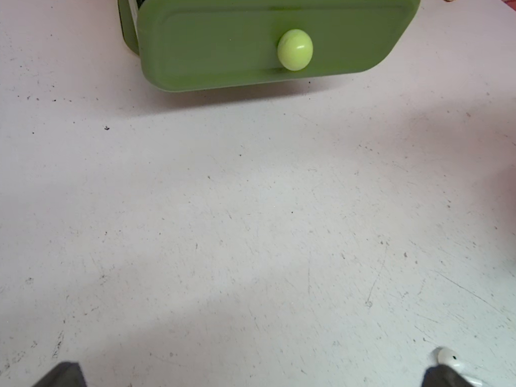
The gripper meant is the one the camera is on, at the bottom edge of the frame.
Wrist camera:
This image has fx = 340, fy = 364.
Robot, how far forward along the gripper's pointing direction is the round light-green knob @ (294, 50) from your fingertips, in centimeters? Format: JSON Answer: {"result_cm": 17.3}
Figure out whether the round light-green knob @ (294, 50) lies left or right of the hand. Format: JSON Answer: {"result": "right"}
Up or down in the image to point at the round light-green knob @ (294, 50)? Format: JSON Answer: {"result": "up"}
